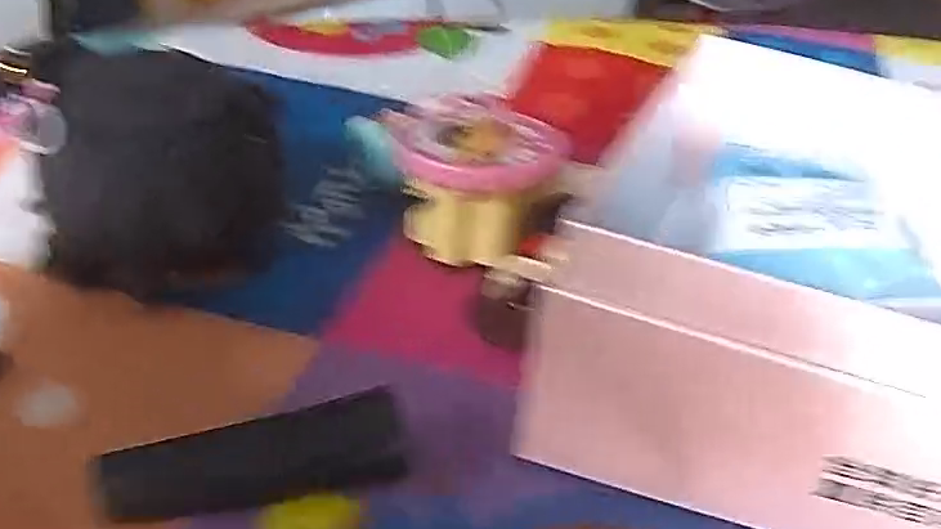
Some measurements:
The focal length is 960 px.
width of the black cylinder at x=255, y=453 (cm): 2
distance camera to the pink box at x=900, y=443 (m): 0.20
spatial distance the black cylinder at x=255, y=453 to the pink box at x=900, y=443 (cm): 15
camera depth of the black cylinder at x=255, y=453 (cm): 22
